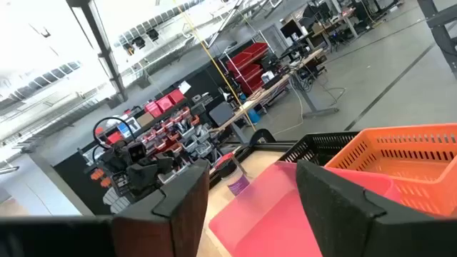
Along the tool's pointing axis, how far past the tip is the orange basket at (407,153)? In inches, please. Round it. About 8 inches.
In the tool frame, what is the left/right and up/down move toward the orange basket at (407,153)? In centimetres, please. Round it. It's 25 centimetres to the right and 9 centimetres down.
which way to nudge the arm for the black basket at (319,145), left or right Right, as far as I can tell.
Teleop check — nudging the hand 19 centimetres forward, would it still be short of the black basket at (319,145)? Yes
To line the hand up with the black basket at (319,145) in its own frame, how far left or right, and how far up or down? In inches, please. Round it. In gripper coordinates, pointing the fingers straight at the black basket at (319,145) calls for a shift of 7 inches to the right and 6 inches down.
